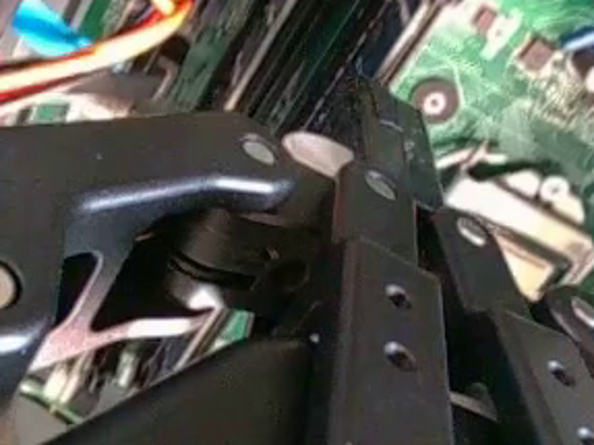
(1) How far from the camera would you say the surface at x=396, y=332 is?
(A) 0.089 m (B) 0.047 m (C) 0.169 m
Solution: (A) 0.089 m
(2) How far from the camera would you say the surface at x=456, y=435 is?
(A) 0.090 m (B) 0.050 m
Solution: (A) 0.090 m
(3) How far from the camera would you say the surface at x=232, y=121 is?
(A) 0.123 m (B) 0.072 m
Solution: (A) 0.123 m
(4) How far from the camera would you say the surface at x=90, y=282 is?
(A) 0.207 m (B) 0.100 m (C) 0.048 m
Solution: (B) 0.100 m
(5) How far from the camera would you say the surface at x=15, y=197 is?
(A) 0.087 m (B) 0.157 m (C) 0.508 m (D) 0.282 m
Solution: (A) 0.087 m
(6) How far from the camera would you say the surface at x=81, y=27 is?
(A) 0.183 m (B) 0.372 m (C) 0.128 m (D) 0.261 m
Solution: (A) 0.183 m
